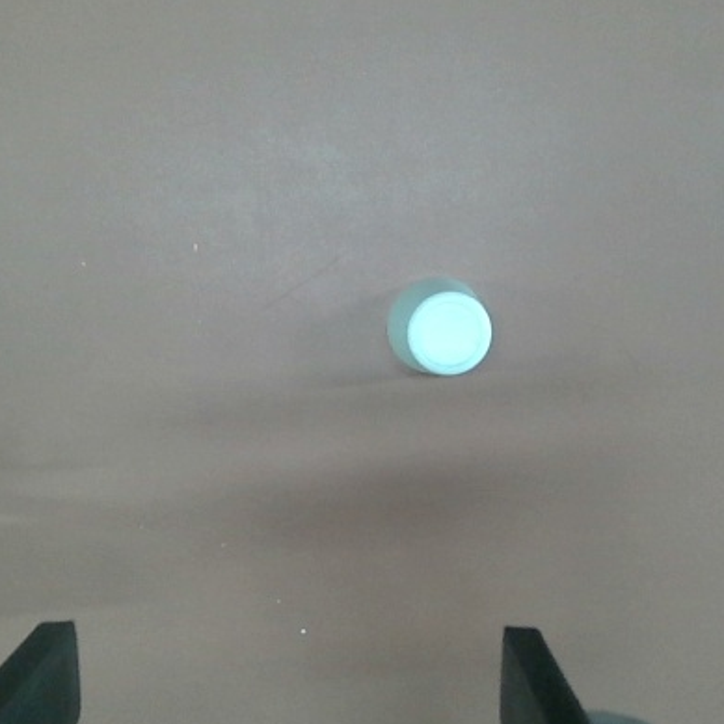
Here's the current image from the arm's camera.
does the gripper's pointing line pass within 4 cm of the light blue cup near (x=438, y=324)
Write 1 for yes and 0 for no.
0
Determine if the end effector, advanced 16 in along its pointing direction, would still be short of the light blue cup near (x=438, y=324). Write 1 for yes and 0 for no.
0
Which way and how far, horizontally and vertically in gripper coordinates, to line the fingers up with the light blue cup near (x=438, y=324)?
right by 7.5 cm; up by 6.1 cm
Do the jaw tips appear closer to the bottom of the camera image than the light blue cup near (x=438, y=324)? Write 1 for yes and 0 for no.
1
